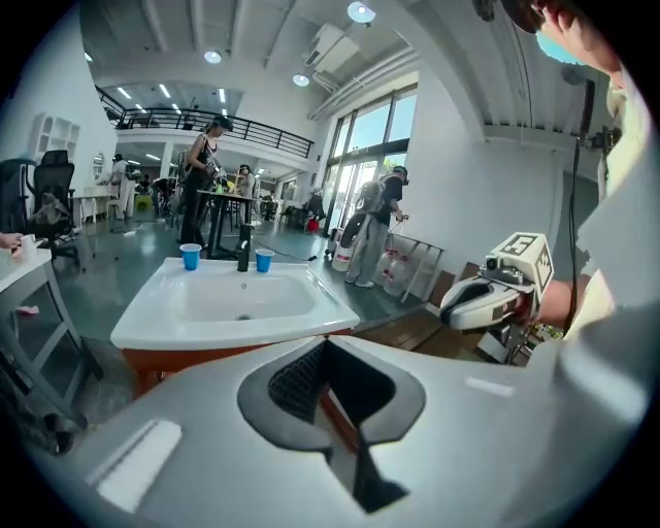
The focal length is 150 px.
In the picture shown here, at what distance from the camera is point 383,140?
10.056 feet

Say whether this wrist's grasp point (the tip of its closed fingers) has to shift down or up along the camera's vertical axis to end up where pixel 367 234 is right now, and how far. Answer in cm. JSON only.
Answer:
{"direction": "up", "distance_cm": 37.3}

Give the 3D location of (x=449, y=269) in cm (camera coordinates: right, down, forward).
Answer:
(168.6, 10.9, 182.6)

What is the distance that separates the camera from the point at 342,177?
441.4cm

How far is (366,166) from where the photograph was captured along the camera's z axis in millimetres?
3645

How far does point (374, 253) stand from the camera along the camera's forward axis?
1.835 meters

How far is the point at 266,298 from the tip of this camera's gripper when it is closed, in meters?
0.498

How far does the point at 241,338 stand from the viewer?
27.6 centimetres

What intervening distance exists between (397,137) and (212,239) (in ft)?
12.988

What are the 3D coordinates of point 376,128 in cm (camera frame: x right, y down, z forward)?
(130.0, -346.6, 320.6)

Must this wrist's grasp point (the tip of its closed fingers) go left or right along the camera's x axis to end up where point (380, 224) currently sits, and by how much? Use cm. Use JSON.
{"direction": "right", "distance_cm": 59.9}

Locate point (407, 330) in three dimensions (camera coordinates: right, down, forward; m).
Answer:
(0.806, 0.685, 1.374)

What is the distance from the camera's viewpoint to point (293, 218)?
5.218 meters

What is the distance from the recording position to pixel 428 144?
1968 mm

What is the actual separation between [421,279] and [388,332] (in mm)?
1033

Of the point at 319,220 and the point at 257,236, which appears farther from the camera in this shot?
the point at 319,220

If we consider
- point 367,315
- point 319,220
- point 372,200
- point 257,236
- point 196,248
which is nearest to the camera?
point 196,248

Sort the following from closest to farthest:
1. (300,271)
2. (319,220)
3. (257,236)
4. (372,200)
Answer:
1. (300,271)
2. (372,200)
3. (257,236)
4. (319,220)

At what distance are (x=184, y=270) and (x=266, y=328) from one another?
0.378 m

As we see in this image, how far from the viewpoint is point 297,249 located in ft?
9.457

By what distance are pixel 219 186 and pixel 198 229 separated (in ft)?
1.915

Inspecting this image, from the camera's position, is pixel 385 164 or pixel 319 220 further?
pixel 319 220

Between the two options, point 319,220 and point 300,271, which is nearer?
point 300,271

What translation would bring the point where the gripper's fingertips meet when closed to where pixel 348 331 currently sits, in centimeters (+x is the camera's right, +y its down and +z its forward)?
(5.5, 15.3, 32.4)

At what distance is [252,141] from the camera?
14.253ft

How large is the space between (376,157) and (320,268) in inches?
123.48

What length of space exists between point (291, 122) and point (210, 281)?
7.007 m
